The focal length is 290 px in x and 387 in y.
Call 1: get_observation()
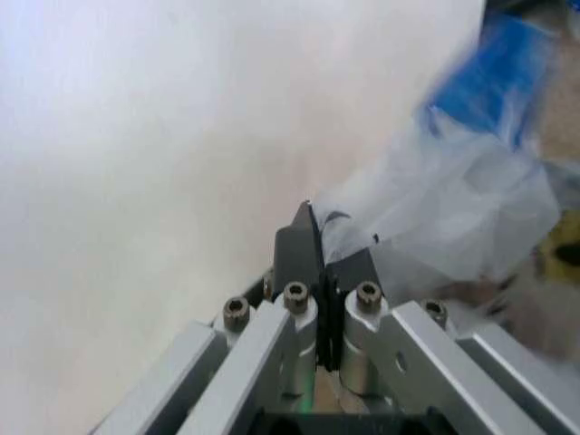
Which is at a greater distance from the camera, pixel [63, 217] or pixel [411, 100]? pixel [411, 100]
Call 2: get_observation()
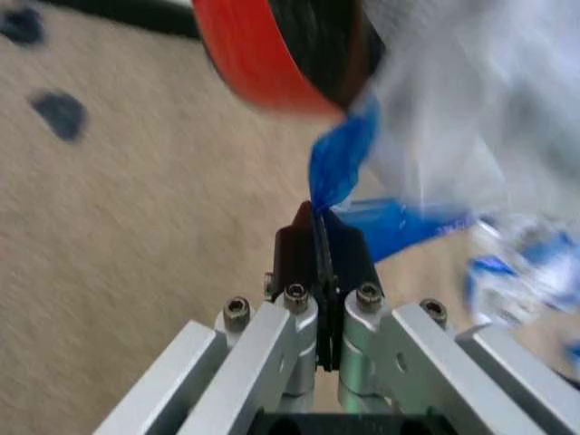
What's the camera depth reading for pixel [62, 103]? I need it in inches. 15.6 in
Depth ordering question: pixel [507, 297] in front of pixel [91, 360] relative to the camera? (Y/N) N
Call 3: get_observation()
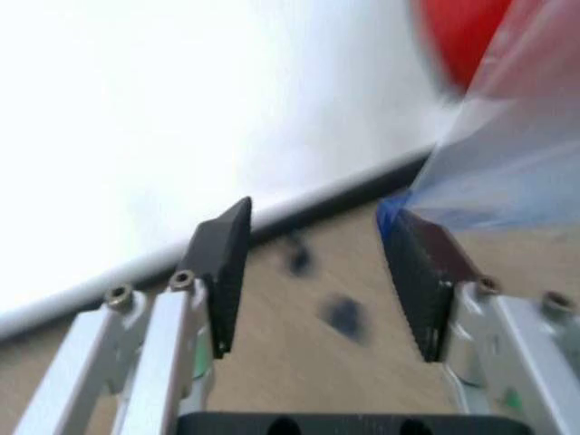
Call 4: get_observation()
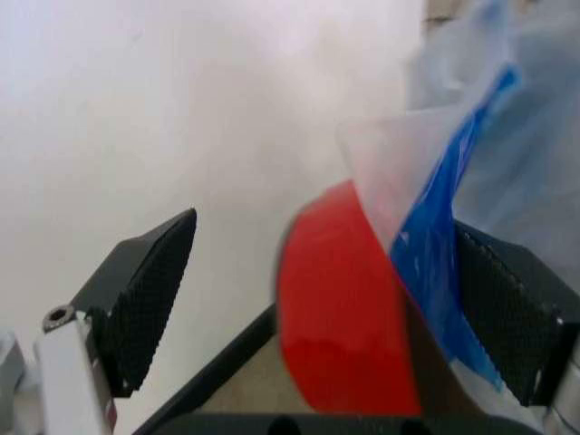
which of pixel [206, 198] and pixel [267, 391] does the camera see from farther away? pixel [267, 391]
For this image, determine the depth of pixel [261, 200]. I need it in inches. 18.4 in
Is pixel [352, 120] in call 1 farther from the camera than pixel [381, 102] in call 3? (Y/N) Y
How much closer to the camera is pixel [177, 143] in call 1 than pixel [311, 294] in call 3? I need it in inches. 2.5 in
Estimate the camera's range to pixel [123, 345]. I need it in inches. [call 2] 13.6 in
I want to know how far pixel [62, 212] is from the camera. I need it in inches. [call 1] 13.5 in
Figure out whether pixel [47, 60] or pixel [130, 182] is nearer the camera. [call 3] pixel [47, 60]
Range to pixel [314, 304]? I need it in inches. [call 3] 17.0 in
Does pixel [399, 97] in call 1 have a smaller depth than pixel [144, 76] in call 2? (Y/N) N
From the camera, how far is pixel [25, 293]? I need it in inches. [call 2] 12.5 in
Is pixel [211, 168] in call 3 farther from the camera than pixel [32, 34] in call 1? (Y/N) Y
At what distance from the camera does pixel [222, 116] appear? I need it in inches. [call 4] 15.3 in
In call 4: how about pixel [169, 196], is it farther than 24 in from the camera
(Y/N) N
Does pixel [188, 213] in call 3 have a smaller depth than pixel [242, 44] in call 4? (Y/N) N
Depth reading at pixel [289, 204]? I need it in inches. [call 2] 20.6 in
